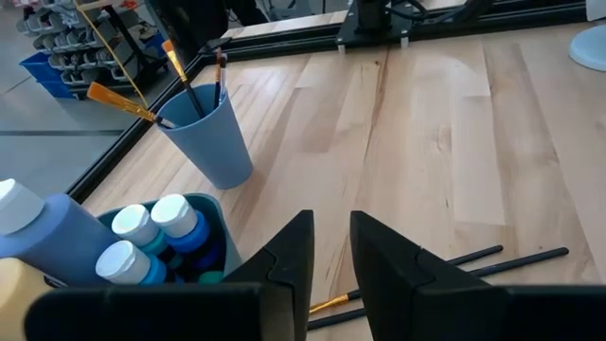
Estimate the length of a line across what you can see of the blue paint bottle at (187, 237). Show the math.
Actual span ~ 3.0 cm
Opposite edges: (175, 248), (206, 221)
Span in the image = sqrt((206 - 175)**2 + (248 - 221)**2) = 41 px
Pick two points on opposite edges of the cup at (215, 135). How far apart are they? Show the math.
Actual span ~ 12.4 cm
Opposite edges: (177, 95), (251, 172)
Span in the image = sqrt((251 - 177)**2 + (172 - 95)**2) = 107 px
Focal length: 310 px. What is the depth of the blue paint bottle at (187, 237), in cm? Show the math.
Depth = focal length * actual span / span in the image = 310 * 3.0 / 41 = 22.7 cm
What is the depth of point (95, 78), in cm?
285.1
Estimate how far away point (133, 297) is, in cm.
3.5
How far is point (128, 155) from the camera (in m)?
0.492
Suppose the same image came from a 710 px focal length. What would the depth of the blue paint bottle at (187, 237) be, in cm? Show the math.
Depth = focal length * actual span / span in the image = 710 * 3.0 / 41 = 52.0 cm
